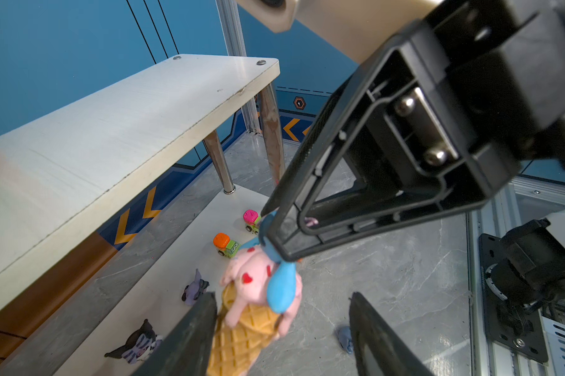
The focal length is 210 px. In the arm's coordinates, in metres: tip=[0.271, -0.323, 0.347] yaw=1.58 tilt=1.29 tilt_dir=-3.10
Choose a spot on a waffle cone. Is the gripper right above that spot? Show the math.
Waffle cone: pixel (246, 331)
Where the gripper would land: (284, 303)
Gap right in the image ≈ -0.014 m
Gap up in the image ≈ -0.011 m
Image right, in the arm's axes = (cos(yaw), sin(yaw)) = (cos(1.58), sin(1.58)) = (-0.009, 1.000)
Image up, in the arm's axes = (-sin(yaw), cos(yaw)) = (-1.000, -0.009)
Move = gap right * image right + gap up * image up = -0.014 * (-0.009, 1.000) + (-0.011) * (-1.000, -0.009) = (0.011, -0.014) m
Target = tip + move = (0.271, -0.323) + (0.011, -0.014) = (0.282, -0.337) m
Length of the move = sqrt(0.011^2 + (-0.014)^2) = 0.018 m
Lined up (within 0.02 m)? 0.018 < 0.02, so yes
